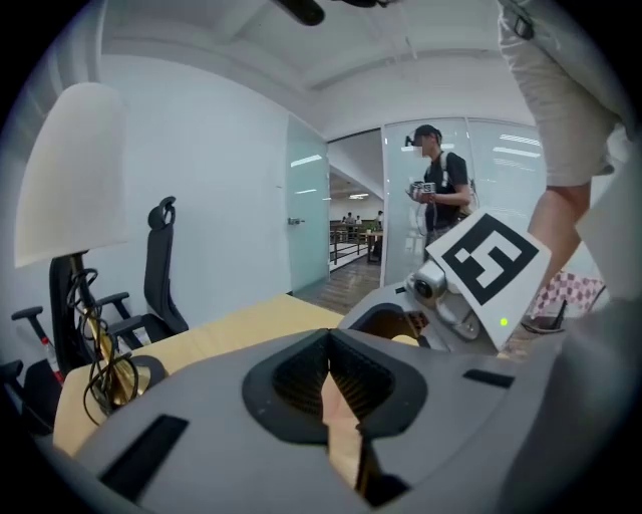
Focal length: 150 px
distance camera the point at (264, 228)
Tell me briefly.
In camera coordinates, the point at (264, 228) has a depth of 1.48 metres.
distance camera the point at (210, 144)
Tell me briefly.
In camera coordinates, the point at (210, 144) has a depth of 0.90 metres.
distance camera the point at (322, 223)
Tell me briefly.
In camera coordinates, the point at (322, 223) has a depth of 2.25 metres.
distance camera the point at (386, 188)
Tell me briefly.
In camera coordinates, the point at (386, 188) has a depth of 1.76 metres.
distance camera the point at (371, 231)
Tell me briefly.
In camera coordinates, the point at (371, 231) has a depth of 3.72 metres.
distance camera the point at (275, 261)
Tell me briefly.
In camera coordinates, the point at (275, 261) has a depth of 1.63 metres.
Need depth of the point at (366, 171) from the camera. Tell me briefly.
The point at (366, 171) lies at roughly 3.10 metres from the camera.
